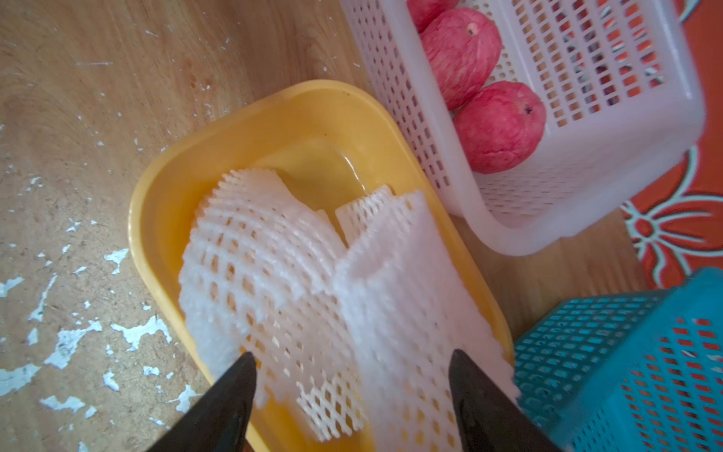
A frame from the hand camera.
the bare red apple at (501, 121) separation from fingertips: 7.9 inches.
in-hand camera vertical offset from the gripper's centerline to the teal basket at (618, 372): Down by 2.7 inches.
wrist-cam fingertip alignment to the yellow plastic tray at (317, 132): Left by 1.3 inches; up by 2.2 inches.
